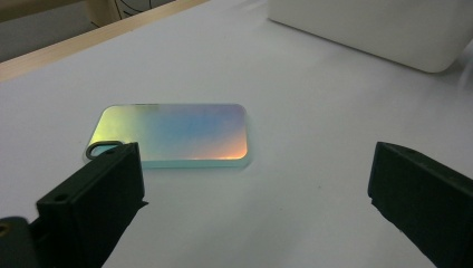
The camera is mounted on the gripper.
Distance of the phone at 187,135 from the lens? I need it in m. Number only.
0.236

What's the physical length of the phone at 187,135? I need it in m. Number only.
0.148

